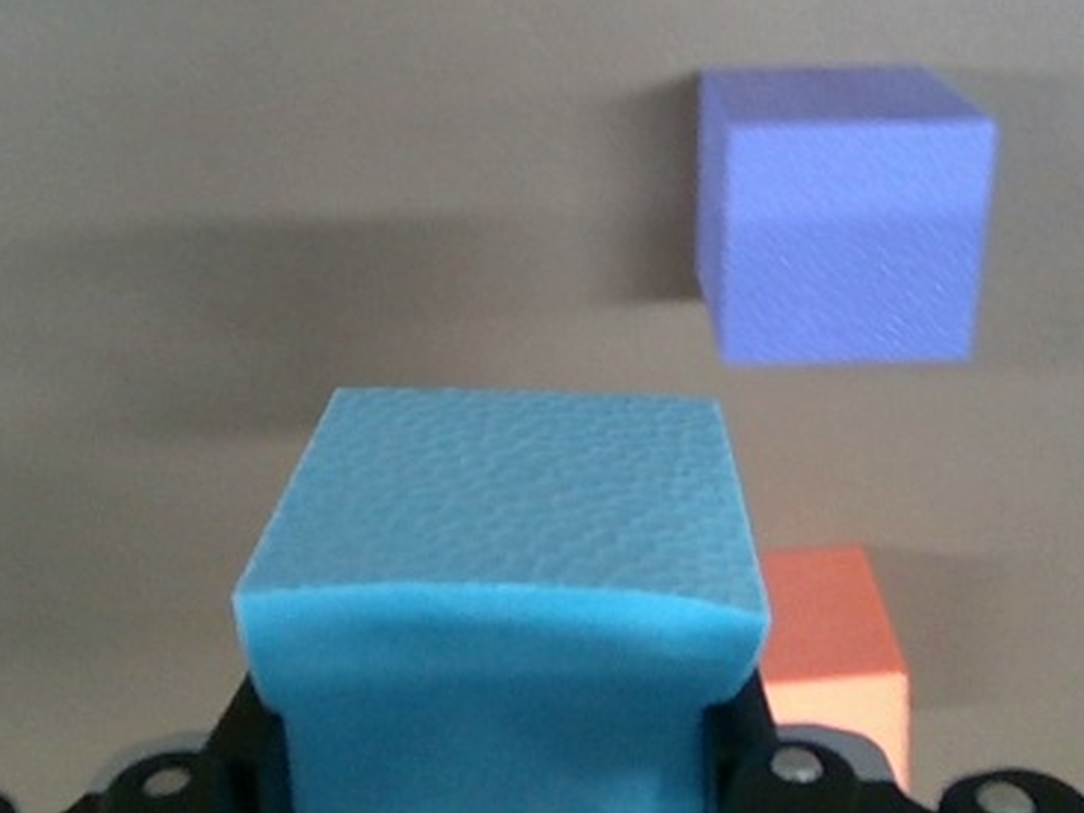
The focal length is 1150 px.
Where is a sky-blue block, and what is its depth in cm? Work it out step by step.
Position in the image: (497, 598)
Opposite edges: (252, 672), (748, 672)
Size in the image = 748 - 252 = 496 px
Real size ≈ 5.6 cm
Distance = focal length * real size / size in the image = 1150 * 5.6 / 496 = 13.0 cm
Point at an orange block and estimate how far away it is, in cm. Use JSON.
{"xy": [831, 657], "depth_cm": 32.7}
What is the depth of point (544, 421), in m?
0.164
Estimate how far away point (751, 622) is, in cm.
12.6
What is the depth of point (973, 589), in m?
0.376
